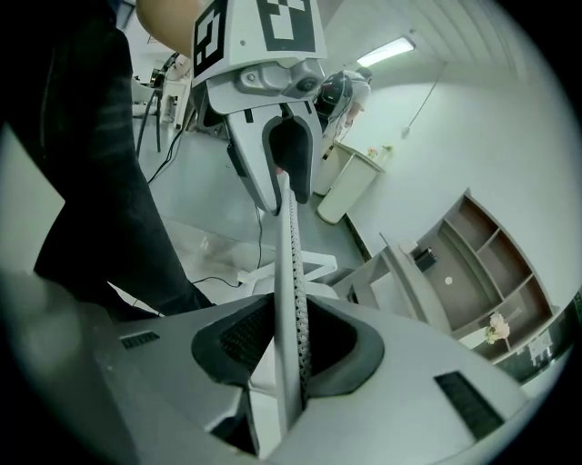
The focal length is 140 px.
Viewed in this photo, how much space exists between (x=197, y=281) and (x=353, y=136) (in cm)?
272.3

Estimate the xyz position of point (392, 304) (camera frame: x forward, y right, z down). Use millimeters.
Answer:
(797, 737, 549)

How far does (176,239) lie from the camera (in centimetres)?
72.7

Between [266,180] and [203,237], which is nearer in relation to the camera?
[266,180]

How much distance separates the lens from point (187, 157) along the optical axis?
3.861 ft

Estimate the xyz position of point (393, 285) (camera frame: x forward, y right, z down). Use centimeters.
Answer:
(85.0, 76.3, 42.0)

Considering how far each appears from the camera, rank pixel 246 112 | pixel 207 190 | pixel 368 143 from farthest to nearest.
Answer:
pixel 368 143 → pixel 207 190 → pixel 246 112

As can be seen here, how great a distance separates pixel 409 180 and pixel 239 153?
1479 millimetres

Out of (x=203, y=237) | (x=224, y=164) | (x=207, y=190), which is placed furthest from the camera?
(x=224, y=164)

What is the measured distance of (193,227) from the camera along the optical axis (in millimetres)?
683

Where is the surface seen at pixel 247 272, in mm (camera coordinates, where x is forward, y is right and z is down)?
(917, -308, 304)

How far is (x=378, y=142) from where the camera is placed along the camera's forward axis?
1.397 meters

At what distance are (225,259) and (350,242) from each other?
1173 millimetres

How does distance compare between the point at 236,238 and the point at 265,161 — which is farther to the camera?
the point at 236,238

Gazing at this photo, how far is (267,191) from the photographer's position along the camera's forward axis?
11.7 cm

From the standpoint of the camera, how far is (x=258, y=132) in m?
0.093

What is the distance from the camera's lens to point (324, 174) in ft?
5.755

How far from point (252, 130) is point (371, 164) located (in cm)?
125.6

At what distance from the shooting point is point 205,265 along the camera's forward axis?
80.4cm

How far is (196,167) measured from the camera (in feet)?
3.637

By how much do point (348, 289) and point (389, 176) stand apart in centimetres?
119.7

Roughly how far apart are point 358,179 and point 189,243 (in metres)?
1.432

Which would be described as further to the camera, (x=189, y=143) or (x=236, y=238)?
(x=189, y=143)
